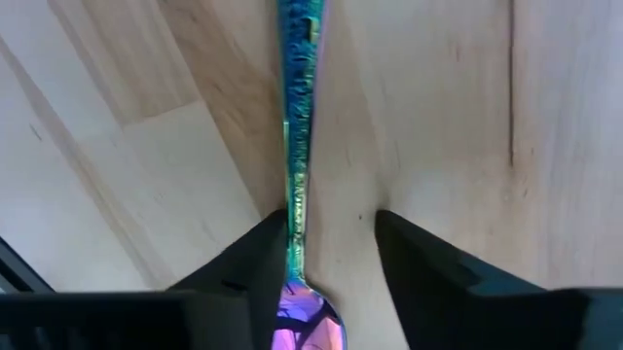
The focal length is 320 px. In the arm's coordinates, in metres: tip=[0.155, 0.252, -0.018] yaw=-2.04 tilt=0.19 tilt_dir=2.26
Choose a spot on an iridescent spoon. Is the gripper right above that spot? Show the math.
Iridescent spoon: pixel (310, 329)
Going straight down, the gripper lands at: (341, 228)
Offset right in the image ≈ -0.009 m
Offset up in the image ≈ -0.028 m
Image right, in the arm's axes = (cos(yaw), sin(yaw)) = (cos(-2.04), sin(-2.04)) = (-0.452, -0.892)
Image up, in the arm's axes = (-sin(yaw), cos(yaw)) = (0.892, -0.452)
Move = offset right × image right + offset up × image up = -0.009 × (-0.452, -0.892) + (-0.028) × (0.892, -0.452) = (-0.021, 0.021) m
New position = tip + move = (0.155, 0.252) + (-0.021, 0.021) = (0.134, 0.273) m
Length of the move = √((-0.021)² + 0.021²) = 0.030 m
Lined up (within 0.02 m)? 0.030 ≥ 0.02, so no
